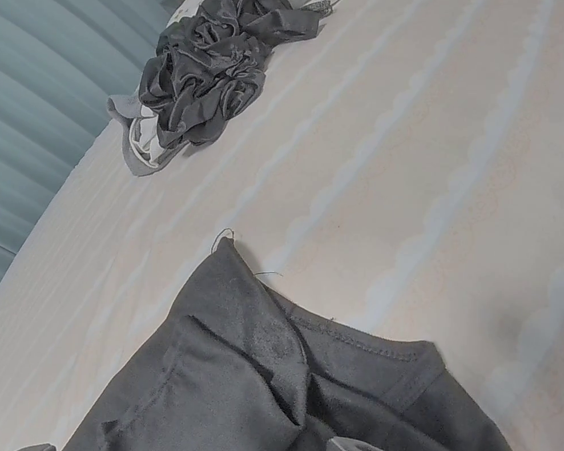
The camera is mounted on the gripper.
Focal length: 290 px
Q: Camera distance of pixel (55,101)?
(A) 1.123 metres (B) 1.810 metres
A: (A) 1.123 metres
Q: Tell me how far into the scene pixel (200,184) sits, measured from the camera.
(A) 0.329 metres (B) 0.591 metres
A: (A) 0.329 metres
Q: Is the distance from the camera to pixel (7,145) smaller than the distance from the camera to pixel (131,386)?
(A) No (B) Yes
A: (A) No
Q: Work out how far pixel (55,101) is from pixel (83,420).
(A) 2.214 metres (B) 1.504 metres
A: (B) 1.504 metres
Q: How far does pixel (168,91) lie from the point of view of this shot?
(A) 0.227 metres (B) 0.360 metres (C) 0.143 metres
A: (B) 0.360 metres
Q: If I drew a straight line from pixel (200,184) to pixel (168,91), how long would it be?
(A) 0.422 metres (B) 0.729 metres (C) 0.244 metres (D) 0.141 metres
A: (D) 0.141 metres
